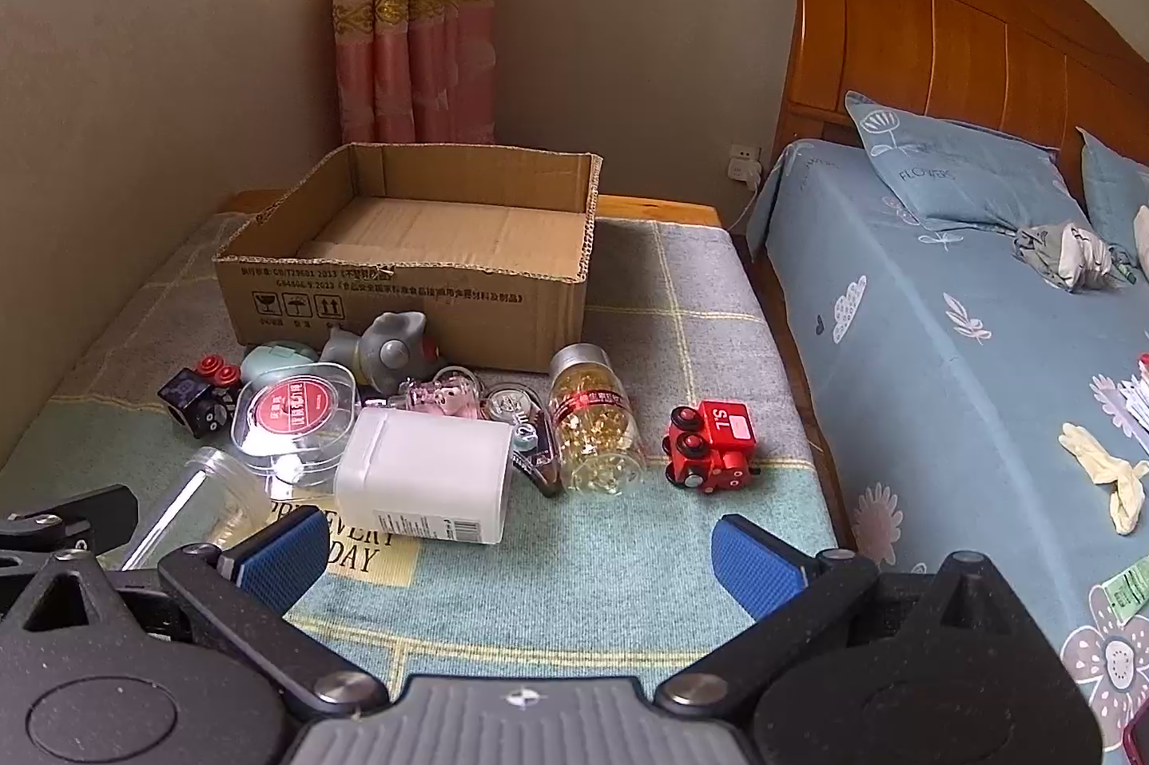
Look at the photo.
Question: the cardboard box at (478, 239) vs the wooden headboard, which is further away
Answer: The wooden headboard

Question: How wide is the white bottle at (415, 473), for grasping purposes?
Answer: Approx. 8.5 cm

Question: the white bottle at (415, 473) vs the grey figurine, which is further away
Answer: The grey figurine

Question: How far into the scene is the red toy train, counting from the camera?
Answer: Approx. 31.8 cm

